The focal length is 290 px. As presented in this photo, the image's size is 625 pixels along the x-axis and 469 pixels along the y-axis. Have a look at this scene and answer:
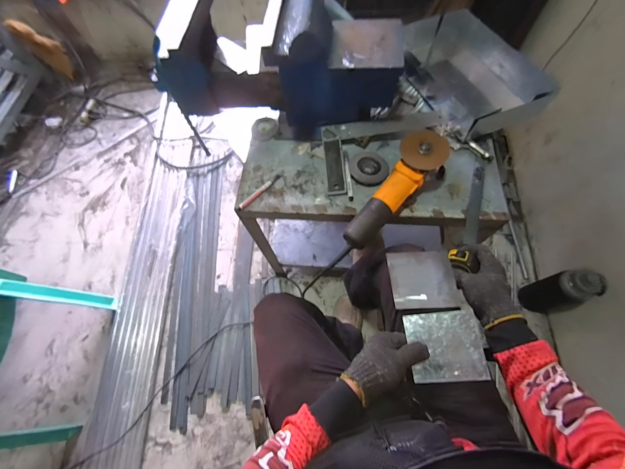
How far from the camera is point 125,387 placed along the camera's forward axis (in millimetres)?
1006

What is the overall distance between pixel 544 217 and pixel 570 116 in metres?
0.529

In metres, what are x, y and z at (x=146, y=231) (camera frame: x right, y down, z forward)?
(-0.720, -0.013, 1.246)

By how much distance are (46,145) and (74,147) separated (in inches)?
6.63

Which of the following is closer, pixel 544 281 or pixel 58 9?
pixel 544 281

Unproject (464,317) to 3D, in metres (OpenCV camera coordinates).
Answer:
(0.245, 0.133, 0.461)

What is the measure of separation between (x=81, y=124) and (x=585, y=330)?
2.348 metres

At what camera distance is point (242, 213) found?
682 millimetres

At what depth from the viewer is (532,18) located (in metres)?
1.139

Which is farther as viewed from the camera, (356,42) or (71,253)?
(71,253)

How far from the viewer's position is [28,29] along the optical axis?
1.391 meters

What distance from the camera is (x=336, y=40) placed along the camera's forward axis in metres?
0.593

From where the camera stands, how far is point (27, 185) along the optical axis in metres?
1.401

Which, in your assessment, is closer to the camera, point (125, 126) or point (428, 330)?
point (428, 330)

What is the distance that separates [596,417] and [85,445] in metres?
1.341

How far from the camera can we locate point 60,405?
1.014 metres

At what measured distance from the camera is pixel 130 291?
3.798 ft

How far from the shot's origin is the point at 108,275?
119.8cm

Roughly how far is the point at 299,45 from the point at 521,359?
2.152ft

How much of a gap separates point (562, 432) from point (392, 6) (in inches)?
67.82

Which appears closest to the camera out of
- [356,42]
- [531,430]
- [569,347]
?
[531,430]

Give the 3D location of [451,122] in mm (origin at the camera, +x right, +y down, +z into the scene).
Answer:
(343, -276, 708)

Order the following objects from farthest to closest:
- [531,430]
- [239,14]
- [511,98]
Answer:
1. [239,14]
2. [511,98]
3. [531,430]
